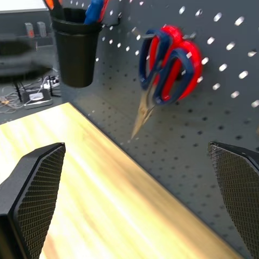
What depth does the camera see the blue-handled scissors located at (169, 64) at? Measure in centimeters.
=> 24.3 cm.
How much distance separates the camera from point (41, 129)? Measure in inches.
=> 21.1 in.
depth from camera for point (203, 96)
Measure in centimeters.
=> 27.1 cm.
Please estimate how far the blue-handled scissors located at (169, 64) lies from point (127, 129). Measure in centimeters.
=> 22.1 cm.
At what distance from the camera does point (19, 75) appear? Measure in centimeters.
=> 24.9 cm.
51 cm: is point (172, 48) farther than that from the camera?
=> No.
